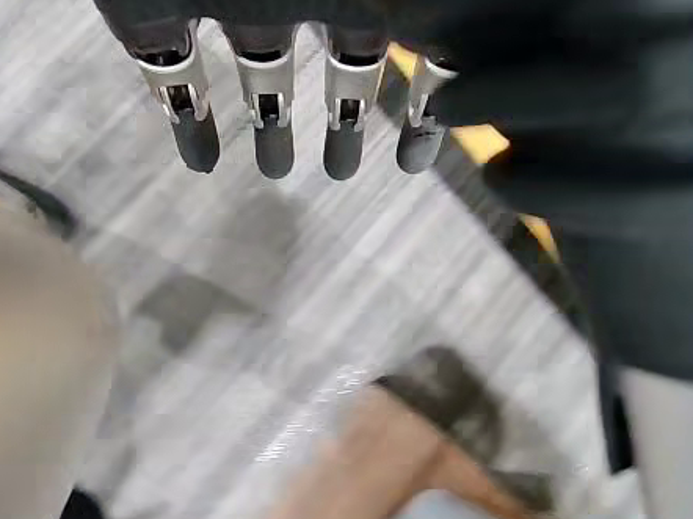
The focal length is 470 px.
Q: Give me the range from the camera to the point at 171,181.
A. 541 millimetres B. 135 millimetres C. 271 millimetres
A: A
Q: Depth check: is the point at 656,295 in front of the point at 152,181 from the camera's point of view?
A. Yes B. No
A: A
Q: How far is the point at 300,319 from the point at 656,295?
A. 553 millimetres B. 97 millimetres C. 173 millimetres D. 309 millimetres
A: A
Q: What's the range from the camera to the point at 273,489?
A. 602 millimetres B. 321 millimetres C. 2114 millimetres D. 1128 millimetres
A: A
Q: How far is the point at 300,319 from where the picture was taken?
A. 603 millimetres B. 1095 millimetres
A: A
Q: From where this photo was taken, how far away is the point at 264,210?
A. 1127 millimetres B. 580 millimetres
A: B
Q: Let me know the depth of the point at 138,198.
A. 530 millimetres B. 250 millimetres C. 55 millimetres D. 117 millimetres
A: A
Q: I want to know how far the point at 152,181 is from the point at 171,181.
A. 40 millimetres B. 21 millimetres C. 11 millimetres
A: B
